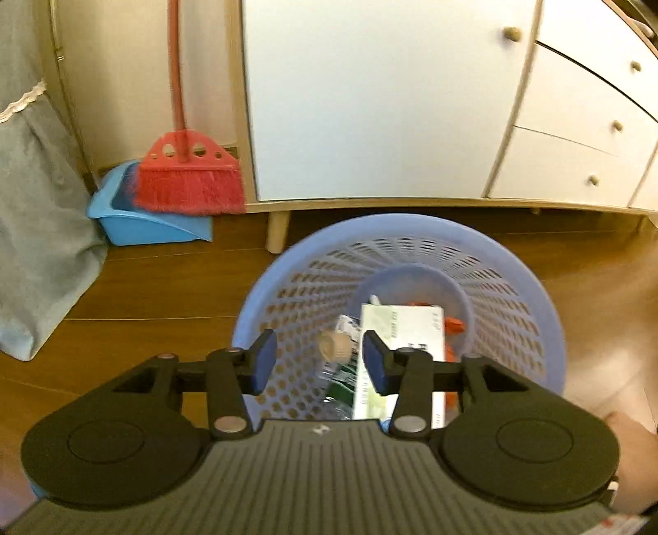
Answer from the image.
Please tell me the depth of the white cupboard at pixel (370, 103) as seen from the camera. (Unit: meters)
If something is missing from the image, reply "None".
0.324
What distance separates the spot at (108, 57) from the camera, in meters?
0.394
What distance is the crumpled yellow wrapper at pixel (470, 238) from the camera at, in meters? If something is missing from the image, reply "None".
None
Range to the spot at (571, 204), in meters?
0.533
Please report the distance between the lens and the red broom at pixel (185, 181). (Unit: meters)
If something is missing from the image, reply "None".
0.518
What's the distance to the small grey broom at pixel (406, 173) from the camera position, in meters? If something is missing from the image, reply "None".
None
